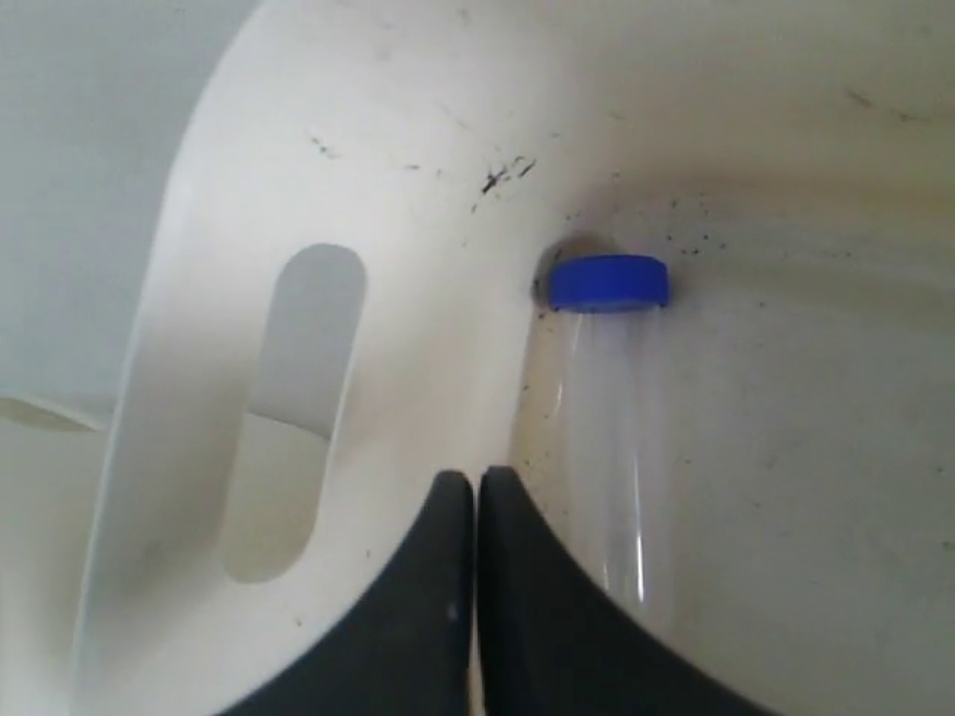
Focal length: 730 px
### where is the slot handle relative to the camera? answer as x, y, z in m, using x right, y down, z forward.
(-0.078, 0.036, 0.313)

